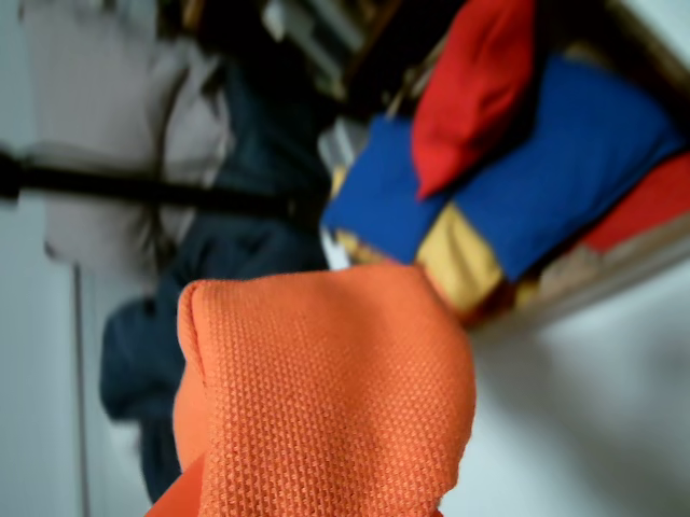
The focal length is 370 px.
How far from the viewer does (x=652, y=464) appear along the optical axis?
18.5 centimetres

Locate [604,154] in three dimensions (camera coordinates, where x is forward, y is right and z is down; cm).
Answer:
(14.9, 10.4, -4.4)

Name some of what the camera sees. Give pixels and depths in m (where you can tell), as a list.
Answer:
- box wall (615, 264): 0.137 m
- bag (323, 397)

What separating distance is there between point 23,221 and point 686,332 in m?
1.051

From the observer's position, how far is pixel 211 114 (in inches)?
24.57

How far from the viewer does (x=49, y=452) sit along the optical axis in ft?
2.413

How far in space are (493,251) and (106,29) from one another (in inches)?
31.04

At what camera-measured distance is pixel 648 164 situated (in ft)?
0.482

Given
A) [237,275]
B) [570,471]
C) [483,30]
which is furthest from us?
[237,275]

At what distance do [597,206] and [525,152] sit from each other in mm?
36

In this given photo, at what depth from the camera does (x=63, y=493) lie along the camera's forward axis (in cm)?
72.6

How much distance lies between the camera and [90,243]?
75.3cm

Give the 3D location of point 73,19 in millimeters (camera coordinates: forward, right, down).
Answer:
(646, -473, -430)

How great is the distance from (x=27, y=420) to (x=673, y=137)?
1.022m

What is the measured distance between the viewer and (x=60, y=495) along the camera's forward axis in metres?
0.724

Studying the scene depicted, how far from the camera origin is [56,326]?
2.615 feet

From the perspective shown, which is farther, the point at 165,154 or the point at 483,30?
the point at 165,154

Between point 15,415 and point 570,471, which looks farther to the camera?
point 15,415
